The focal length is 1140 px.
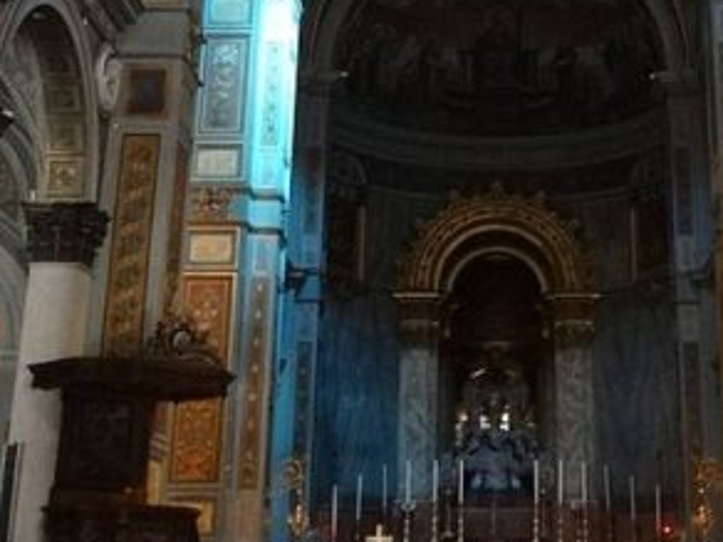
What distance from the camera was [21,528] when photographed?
9.65 metres

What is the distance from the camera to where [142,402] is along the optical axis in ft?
34.3

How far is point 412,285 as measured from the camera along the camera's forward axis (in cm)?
2433

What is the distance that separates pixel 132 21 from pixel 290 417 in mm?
8757

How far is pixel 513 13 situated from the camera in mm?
25421

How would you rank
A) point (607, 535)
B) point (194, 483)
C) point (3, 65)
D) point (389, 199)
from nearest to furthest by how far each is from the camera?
point (3, 65), point (194, 483), point (607, 535), point (389, 199)

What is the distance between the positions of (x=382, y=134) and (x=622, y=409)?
7.98 m

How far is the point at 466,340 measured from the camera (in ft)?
83.3

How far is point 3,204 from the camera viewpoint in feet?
50.9

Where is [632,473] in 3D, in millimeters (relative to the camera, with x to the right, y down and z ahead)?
(5484, 4117, 22527)

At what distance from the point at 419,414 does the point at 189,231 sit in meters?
9.82

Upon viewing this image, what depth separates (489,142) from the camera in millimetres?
25989

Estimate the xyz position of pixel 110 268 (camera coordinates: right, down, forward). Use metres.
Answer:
(-2.34, -0.02, 11.22)

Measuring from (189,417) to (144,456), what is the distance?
362 centimetres

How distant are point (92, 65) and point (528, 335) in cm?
1584

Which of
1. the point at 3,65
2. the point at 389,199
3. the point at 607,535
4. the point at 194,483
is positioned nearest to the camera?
the point at 3,65

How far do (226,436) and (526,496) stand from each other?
10.4m

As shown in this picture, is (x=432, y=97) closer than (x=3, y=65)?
No

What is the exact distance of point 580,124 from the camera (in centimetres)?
2552

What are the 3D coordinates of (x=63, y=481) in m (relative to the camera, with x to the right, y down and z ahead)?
(-2.49, 1.79, 10.05)

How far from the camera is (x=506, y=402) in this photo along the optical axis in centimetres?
2458

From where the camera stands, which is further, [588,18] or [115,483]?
[588,18]

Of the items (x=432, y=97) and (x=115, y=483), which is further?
(x=432, y=97)
